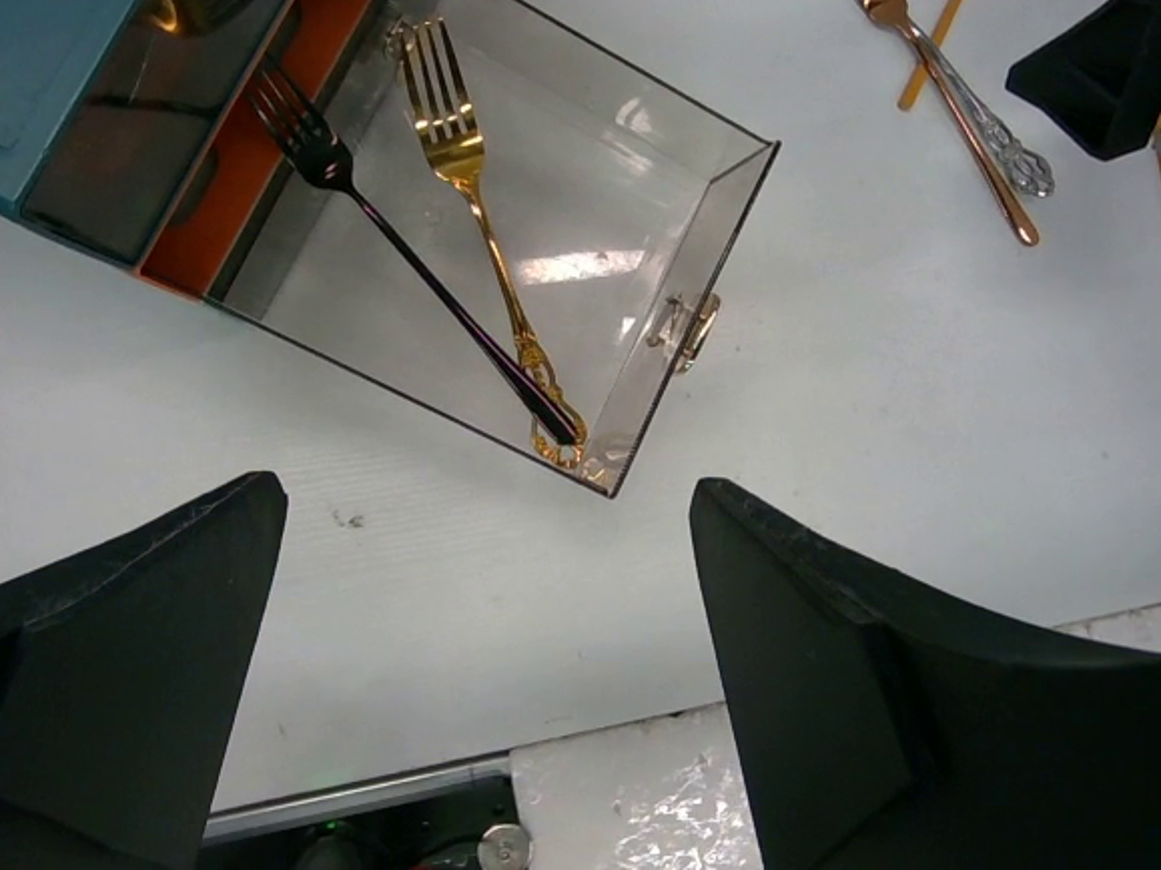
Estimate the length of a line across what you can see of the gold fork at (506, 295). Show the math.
Physical span ≈ 20.4 cm
Opposite edges: (413, 26), (567, 467)
Span in the image = √((567 - 413)² + (467 - 26)²) = 467 px
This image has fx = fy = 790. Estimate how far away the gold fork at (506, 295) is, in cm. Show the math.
Distance from the camera = focal length · physical span / span in the image = 790 · 20.4 / 467 = 34.5 cm
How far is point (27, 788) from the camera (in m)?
0.073
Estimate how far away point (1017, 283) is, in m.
0.460
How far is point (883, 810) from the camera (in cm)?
7.4
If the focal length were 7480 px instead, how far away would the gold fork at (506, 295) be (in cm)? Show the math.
Distance from the camera = focal length · physical span / span in the image = 7480 · 20.4 / 467 = 326.7 cm
